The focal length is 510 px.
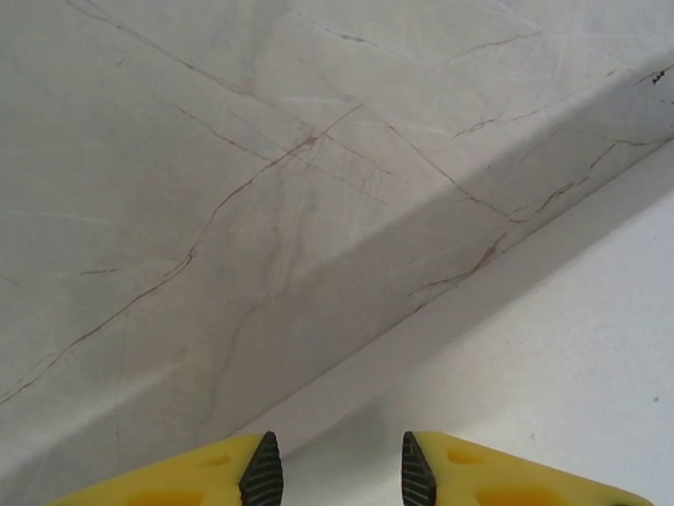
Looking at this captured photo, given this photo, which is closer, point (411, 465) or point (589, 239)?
point (411, 465)

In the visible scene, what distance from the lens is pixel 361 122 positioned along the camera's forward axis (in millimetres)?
113

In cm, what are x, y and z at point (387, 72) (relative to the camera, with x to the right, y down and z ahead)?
(1.1, -4.0, 11.3)

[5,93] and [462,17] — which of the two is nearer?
[5,93]

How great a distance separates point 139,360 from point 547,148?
0.361ft

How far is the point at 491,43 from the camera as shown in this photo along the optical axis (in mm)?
118

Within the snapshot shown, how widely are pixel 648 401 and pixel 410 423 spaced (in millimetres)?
58

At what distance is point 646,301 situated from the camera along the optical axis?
11.2 centimetres

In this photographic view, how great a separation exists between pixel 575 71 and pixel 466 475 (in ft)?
0.338

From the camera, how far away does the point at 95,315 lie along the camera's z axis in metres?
0.105

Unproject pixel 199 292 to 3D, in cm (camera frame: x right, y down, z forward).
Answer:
(-3.0, 0.9, 11.0)

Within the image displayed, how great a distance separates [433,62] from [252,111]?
0.043 m

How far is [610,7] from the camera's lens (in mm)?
125

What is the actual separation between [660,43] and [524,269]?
0.074m

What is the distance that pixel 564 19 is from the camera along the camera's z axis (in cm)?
12.2

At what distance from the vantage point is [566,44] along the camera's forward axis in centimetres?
12.4

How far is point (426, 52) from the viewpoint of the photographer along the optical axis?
0.375 ft

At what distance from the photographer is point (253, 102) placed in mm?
106

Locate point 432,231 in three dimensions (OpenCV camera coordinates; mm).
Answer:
(23, -5, 123)

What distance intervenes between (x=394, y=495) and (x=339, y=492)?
0.012m
